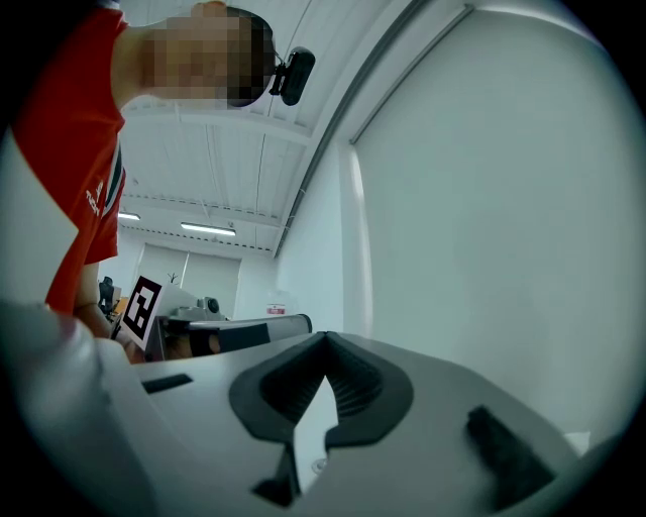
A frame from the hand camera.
the spot at x=356, y=252/the spot at x=292, y=310 closer to camera ... The spot at x=356, y=252.
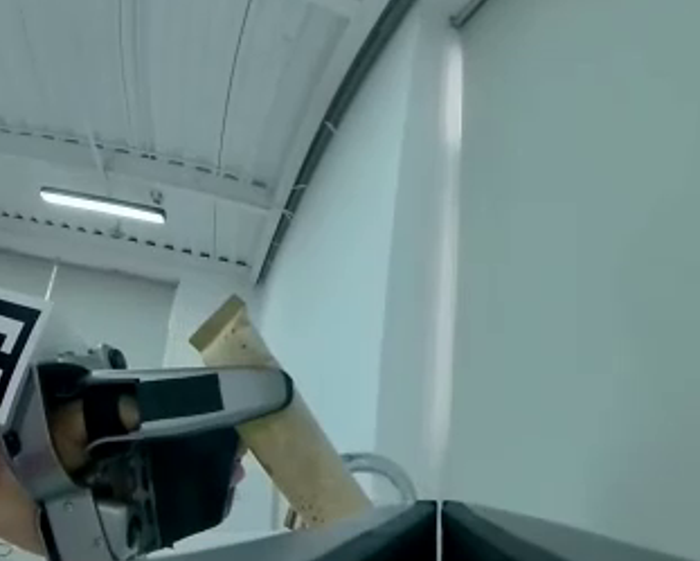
the spot at x=514, y=377/the spot at x=656, y=307 closer to camera ... The spot at x=656, y=307.
